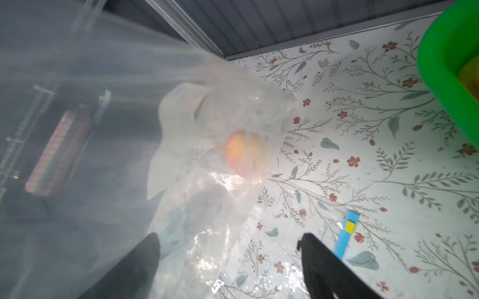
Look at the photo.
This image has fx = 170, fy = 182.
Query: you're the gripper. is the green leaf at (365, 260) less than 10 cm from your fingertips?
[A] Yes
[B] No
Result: B
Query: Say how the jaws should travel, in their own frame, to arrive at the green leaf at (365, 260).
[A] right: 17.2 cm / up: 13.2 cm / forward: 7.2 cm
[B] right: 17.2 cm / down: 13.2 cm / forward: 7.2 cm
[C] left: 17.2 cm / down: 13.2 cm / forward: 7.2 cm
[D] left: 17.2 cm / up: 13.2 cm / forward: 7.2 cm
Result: B
